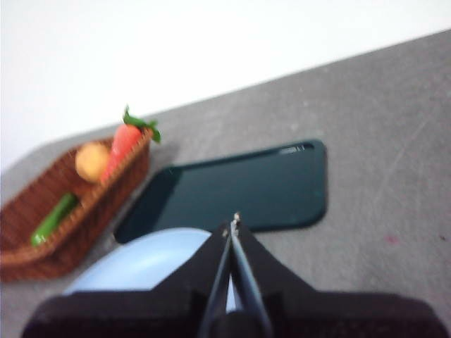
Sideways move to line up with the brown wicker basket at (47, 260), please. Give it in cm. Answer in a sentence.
The horizontal offset in the image from the tool tip to the brown wicker basket at (47, 260) is 20 centimeters to the left.
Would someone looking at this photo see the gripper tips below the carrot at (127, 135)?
Yes.
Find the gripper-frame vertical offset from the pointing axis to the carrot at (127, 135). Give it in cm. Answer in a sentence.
The up/down offset of the carrot at (127, 135) from the tool axis, in the gripper's frame, is 6 centimeters down.
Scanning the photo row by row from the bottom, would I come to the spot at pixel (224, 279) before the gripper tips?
Yes.
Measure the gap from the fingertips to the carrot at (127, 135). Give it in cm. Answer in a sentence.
Measured from the fingertips, the carrot at (127, 135) is 43 centimeters away.
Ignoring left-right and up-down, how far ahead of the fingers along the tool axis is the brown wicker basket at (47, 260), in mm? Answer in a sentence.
Measured along the approach axis, the fingertips are short of the brown wicker basket at (47, 260) by 179 millimeters.
